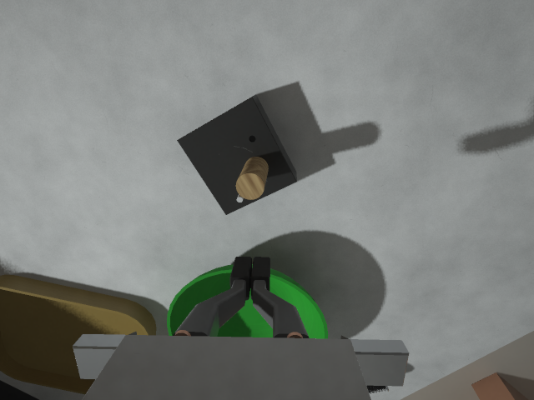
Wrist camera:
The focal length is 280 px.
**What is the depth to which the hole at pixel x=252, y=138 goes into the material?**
0.4 cm

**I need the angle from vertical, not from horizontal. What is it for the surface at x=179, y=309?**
26 degrees

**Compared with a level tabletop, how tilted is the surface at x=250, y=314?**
0 degrees

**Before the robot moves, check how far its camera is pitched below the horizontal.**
65 degrees

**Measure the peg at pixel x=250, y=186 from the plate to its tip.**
3.8 cm

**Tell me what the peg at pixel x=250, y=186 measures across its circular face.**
1.8 cm

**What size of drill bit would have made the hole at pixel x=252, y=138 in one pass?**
0.5 cm

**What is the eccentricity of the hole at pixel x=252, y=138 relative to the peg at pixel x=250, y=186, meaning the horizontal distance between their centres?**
2.2 cm

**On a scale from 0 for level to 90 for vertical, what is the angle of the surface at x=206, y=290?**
39 degrees

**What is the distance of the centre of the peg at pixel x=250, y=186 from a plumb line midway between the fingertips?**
2.6 cm

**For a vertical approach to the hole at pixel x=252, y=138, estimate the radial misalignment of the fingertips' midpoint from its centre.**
4.8 cm

